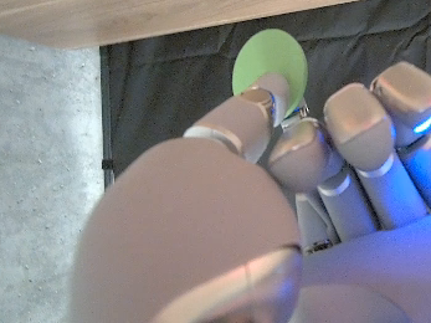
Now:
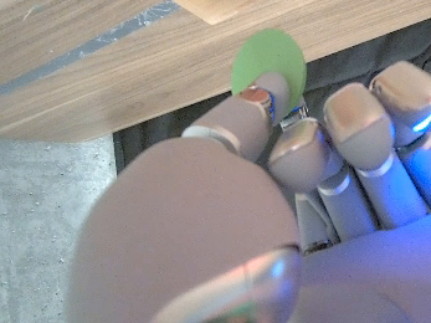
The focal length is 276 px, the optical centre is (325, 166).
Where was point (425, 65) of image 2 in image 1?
[414, 38]
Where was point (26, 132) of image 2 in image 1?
[8, 26]
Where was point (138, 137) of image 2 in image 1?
[124, 54]
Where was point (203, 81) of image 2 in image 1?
[188, 9]
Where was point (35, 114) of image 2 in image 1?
[15, 9]
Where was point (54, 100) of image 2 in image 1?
out of view
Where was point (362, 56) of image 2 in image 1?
[353, 16]
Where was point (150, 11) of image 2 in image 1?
out of view
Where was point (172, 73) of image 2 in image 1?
out of view
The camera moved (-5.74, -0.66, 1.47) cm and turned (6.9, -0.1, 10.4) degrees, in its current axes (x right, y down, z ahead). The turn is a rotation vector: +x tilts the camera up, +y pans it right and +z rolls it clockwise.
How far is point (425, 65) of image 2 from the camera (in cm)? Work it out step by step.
Same point in image 1: (414, 38)
Lens distortion: small, but non-square pixels can throw off triangulation
Estimated depth ≈ 50.3 cm
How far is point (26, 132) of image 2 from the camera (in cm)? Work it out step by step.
Same point in image 1: (8, 26)
Lens distortion: small, but non-square pixels can throw off triangulation
Estimated depth ≈ 53.5 cm
